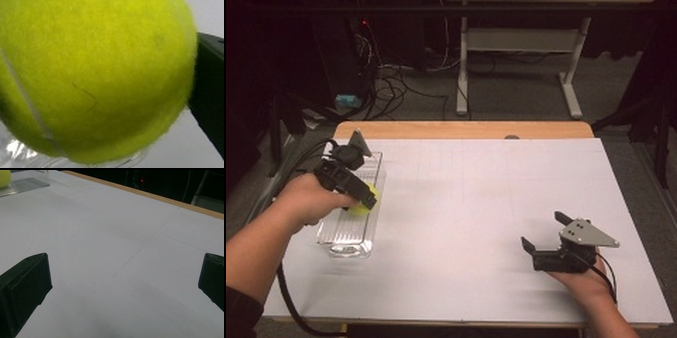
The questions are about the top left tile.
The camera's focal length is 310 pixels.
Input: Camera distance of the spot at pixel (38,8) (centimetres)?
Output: roughly 8.0cm
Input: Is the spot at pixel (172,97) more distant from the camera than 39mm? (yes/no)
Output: yes
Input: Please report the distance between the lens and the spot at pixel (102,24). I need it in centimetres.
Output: roughly 7.9cm
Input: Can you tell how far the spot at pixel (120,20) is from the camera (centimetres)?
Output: roughly 8.0cm
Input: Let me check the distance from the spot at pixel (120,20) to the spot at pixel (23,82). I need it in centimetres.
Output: roughly 3.1cm
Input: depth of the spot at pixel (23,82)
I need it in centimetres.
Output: roughly 8.3cm
